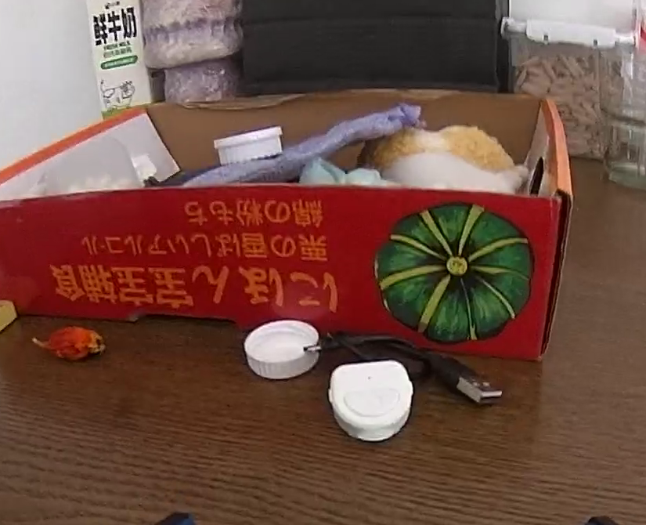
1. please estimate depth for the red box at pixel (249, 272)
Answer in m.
0.243
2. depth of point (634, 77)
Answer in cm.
43.3
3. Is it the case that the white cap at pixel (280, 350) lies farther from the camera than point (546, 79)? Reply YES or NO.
NO
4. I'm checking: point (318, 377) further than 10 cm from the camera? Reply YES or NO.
YES
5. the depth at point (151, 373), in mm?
241
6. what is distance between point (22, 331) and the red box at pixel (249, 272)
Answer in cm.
14.7
